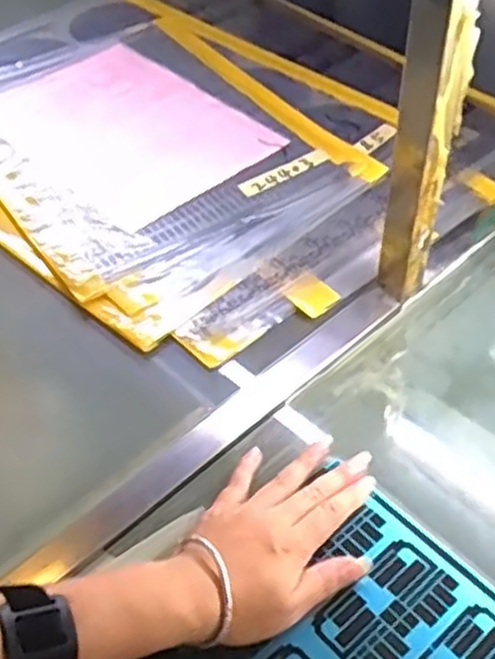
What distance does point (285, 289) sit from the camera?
66.5 cm

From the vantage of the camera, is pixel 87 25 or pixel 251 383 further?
pixel 87 25

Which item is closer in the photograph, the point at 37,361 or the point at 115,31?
the point at 37,361

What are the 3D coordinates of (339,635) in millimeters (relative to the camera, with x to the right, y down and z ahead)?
(58, 192, 461)

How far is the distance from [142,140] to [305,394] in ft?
1.104

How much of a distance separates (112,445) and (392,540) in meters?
0.226

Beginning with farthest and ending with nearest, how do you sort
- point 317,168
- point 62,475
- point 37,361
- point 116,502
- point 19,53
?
1. point 19,53
2. point 317,168
3. point 37,361
4. point 62,475
5. point 116,502

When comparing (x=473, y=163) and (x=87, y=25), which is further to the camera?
(x=87, y=25)

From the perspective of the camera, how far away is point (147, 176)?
2.449 ft

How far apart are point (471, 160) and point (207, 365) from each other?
1.241 ft

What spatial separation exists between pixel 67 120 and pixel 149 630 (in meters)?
0.565

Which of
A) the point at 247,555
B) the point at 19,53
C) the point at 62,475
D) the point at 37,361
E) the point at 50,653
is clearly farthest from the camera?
the point at 19,53

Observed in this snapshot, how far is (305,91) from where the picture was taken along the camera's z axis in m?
0.890

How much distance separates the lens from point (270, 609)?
44.0 cm

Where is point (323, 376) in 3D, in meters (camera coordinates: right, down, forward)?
(0.061, 0.039, 0.609)

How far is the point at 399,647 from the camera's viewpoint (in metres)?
0.455

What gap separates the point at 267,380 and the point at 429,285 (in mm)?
178

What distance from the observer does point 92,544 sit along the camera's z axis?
50.6cm

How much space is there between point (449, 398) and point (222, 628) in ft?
0.878

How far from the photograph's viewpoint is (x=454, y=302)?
0.665 meters

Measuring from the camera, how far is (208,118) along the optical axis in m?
0.818

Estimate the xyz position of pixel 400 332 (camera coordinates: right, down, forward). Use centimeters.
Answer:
(13.0, 0.4, 64.0)

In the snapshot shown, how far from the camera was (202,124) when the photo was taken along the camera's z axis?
31.79 inches
